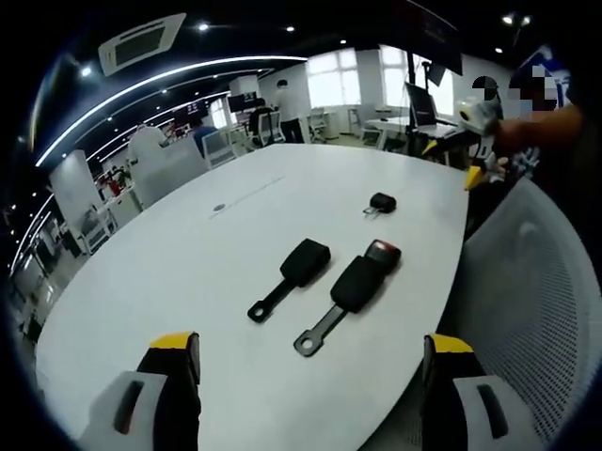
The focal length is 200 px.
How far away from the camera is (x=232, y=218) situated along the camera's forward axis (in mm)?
483

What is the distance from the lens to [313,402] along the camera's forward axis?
167 millimetres

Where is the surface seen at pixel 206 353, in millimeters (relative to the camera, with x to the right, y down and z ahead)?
(-147, 162, 220)

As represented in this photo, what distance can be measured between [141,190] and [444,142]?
1.305m

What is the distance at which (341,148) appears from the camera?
852mm

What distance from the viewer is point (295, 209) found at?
0.470 meters

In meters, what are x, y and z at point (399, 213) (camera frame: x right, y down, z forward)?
(0.195, -0.056, 0.410)

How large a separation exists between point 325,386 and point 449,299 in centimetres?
23.4

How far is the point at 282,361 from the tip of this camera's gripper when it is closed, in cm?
13.7

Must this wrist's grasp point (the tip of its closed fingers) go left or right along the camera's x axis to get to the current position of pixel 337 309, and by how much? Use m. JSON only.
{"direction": "right", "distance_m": 0.032}

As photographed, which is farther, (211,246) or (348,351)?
(211,246)

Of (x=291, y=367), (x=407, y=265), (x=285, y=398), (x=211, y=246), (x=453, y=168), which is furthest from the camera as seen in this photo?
(x=453, y=168)

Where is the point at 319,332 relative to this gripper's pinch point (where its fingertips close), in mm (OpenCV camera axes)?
(7, 60, 119)

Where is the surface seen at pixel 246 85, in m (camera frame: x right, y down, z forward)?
(-1.802, -4.340, 4.183)

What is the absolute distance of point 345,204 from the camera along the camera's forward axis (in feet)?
1.516

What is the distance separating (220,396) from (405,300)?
0.282m

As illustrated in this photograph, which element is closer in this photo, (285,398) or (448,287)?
(285,398)

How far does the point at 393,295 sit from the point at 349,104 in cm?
469.2

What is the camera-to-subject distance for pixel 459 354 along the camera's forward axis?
66 mm

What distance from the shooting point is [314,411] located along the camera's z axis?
0.520 ft

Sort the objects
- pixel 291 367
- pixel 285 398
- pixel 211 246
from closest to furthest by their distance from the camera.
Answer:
pixel 285 398, pixel 291 367, pixel 211 246

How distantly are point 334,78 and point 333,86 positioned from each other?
228 mm

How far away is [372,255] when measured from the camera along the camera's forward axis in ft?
0.960

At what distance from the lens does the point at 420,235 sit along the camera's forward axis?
347 millimetres

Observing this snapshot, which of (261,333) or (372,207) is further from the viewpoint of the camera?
(372,207)

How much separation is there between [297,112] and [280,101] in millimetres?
374

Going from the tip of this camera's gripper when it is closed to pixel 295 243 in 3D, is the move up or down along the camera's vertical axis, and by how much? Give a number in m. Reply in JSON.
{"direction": "up", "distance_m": 0.049}
